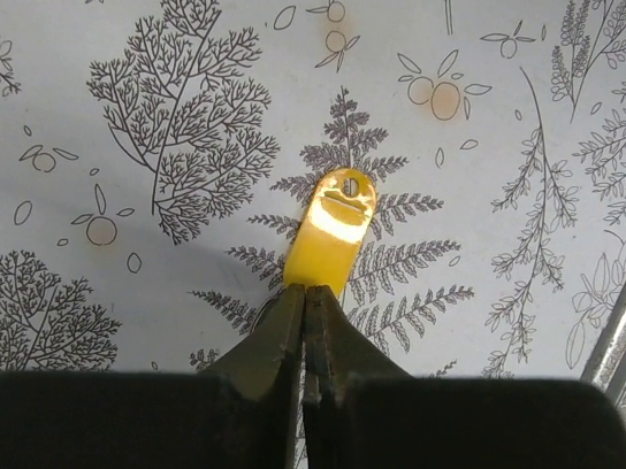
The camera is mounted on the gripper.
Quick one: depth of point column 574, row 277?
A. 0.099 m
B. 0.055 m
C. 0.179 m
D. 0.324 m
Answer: C
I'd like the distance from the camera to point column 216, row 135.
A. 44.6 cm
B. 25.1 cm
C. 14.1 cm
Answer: C
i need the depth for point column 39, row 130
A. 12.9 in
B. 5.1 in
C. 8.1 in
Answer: B
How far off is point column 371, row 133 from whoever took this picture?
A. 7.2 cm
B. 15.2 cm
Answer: B
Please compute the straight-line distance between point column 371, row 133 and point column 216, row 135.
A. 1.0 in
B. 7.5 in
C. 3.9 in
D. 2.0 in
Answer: D
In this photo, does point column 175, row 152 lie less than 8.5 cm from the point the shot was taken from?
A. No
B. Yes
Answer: A
